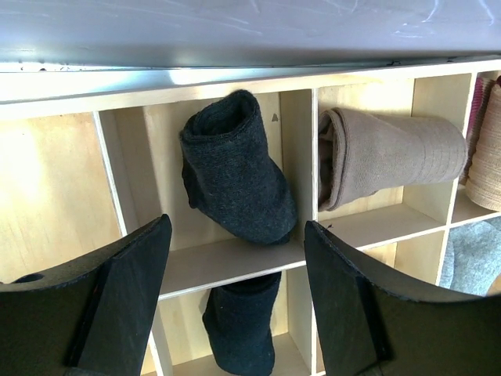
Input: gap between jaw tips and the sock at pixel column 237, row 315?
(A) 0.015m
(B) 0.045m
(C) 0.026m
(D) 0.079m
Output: D
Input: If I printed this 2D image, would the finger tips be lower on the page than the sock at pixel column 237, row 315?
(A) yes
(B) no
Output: B
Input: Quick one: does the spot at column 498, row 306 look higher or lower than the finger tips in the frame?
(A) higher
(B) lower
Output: B
